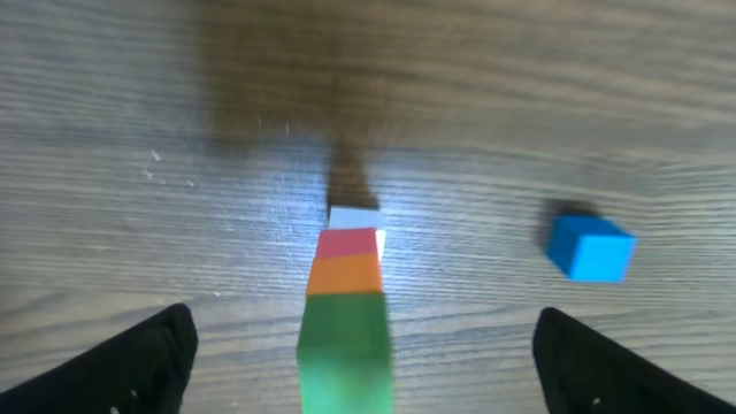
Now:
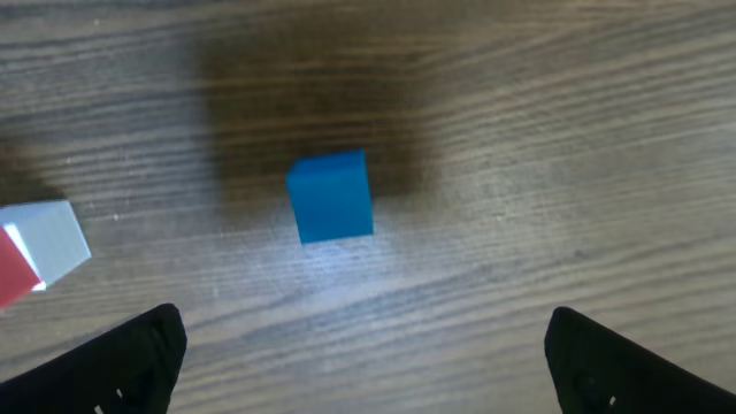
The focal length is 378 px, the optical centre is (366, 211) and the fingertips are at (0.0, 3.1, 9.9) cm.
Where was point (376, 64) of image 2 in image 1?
[639, 164]
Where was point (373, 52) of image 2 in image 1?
[640, 155]
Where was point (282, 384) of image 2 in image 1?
[464, 373]
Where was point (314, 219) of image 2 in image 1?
[590, 263]
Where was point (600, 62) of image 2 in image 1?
out of view
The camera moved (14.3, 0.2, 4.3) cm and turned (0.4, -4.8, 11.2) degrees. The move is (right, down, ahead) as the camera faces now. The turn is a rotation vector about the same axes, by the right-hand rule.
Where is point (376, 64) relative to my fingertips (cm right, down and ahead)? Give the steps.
In image 1: (639, 164)
Lens distortion: small
Corrected for the turn = (639, 164) rotated by (-0.4, 4.8, -11.2) degrees = (674, 105)
Shift in x = 674 - 376 = 298 px
Pixels from centre = 674 - 366 = 308 px
Depth = (focal length * move right - pixels from centre * move ahead) / shift = (378 * 14.3 - 308 * 4.3) / 298 = (5405.4 - 1324.4) / 298 = 4081 / 298 = 13.7 cm
Right of the camera = (x - centre x) * depth / focal length = (376 - 366) * 13.7 / 378 = 0.4 cm
Down from the camera = (y - centre y) * depth / focal length = (64 - 211) * 13.7 / 378 = -5.3 cm
Offset = (right, down, depth) - fingertips = (0.4, -5.3, 13.7) - (0.0, 3.1, 9.9) = (0.4, -8.4, 3.8) cm
If I closed now, would that point be between the fingertips? no
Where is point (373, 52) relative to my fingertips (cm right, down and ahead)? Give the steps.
In image 1: (640, 155)
Lens distortion: small
Corrected for the turn = (640, 155) rotated by (-0.4, 4.8, -11.2) degrees = (673, 95)
Shift in x = 673 - 373 = 300 px
Pixels from centre = 673 - 366 = 307 px
Depth = (focal length * move right - pixels from centre * move ahead) / shift = (378 * 14.3 - 307 * 4.3) / 300 = (5405.4 - 1320.1) / 300 = 4085.3 / 300 = 13.6 cm
Right of the camera = (x - centre x) * depth / focal length = (373 - 366) * 13.6 / 378 = 0.3 cm
Down from the camera = (y - centre y) * depth / focal length = (52 - 211) * 13.6 / 378 = -5.7 cm
Offset = (right, down, depth) - fingertips = (0.3, -5.7, 13.6) - (0.0, 3.1, 9.9) = (0.3, -8.8, 3.7) cm
If I closed now, would that point be between the fingertips? no
